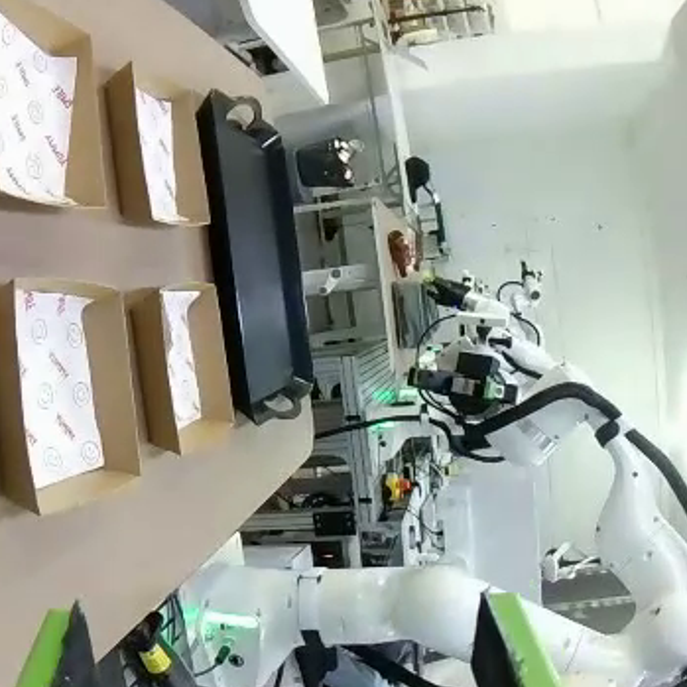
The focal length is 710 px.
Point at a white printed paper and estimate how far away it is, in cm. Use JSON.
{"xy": [56, 390], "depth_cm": 48.2}
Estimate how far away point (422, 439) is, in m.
2.827
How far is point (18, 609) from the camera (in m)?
0.412
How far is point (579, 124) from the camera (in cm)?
415.6
